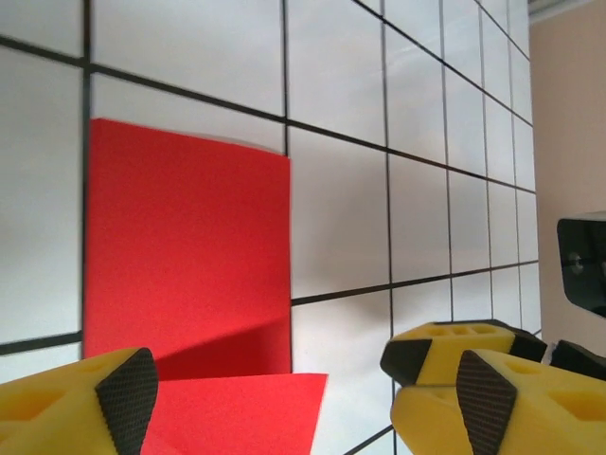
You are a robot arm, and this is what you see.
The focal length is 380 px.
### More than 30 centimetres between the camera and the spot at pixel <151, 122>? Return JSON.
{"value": false}

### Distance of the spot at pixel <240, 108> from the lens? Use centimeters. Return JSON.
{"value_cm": 18.7}

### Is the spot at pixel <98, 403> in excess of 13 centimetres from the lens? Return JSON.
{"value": false}

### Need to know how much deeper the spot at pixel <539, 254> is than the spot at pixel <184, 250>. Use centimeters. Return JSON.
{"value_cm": 40.3}

